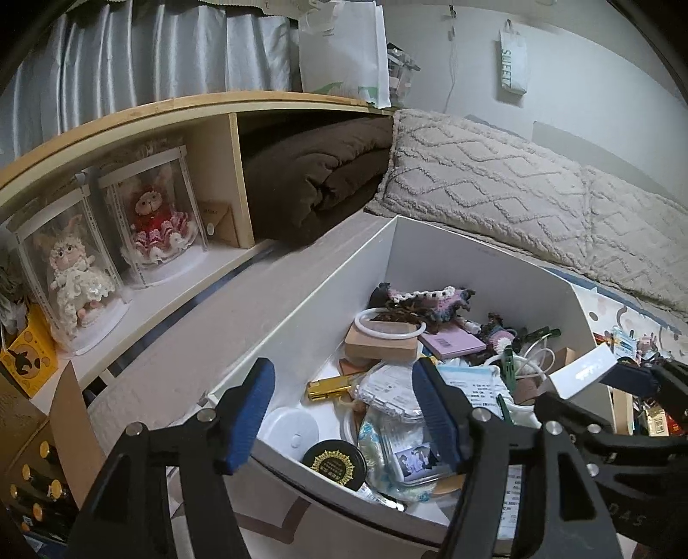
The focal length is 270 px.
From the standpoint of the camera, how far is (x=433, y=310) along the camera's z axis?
0.297 m

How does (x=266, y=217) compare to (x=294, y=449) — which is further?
(x=266, y=217)

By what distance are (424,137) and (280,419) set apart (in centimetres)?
75.0

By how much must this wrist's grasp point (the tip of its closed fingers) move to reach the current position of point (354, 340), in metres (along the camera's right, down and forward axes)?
(0.014, 0.010, 0.136)

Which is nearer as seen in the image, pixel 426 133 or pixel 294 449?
pixel 294 449

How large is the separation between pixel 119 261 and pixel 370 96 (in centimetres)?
75.6

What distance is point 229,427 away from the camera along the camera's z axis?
6.8 centimetres

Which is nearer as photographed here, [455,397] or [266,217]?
[455,397]

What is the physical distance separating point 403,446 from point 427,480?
0.111ft

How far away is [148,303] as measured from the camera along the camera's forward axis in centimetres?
33.7

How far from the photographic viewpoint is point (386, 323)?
0.991ft

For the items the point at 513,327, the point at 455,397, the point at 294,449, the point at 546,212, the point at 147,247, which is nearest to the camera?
the point at 455,397

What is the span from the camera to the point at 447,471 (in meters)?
0.156

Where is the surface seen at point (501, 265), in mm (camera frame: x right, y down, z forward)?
(206, -39, 294)

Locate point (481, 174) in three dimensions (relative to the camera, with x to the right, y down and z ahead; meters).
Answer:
(0.376, -0.326, 0.582)

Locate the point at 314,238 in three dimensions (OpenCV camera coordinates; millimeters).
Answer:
(-53, -117, 521)

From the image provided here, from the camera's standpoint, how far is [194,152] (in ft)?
1.223

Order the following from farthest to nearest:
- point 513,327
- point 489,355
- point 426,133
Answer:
point 426,133 > point 513,327 > point 489,355

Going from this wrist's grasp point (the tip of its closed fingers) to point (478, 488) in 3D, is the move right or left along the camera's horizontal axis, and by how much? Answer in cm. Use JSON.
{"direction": "right", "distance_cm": 3.5}

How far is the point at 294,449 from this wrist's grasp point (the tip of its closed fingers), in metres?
0.101

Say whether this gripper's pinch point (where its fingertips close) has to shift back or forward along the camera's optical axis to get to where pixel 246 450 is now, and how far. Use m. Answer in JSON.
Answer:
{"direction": "back", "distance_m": 0.060}

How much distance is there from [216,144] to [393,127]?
548 mm

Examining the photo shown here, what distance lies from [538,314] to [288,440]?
34.3 centimetres

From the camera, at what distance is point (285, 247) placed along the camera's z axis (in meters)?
0.519

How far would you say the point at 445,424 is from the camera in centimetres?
7.9

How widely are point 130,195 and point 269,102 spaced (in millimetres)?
296

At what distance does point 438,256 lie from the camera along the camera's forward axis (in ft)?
1.084
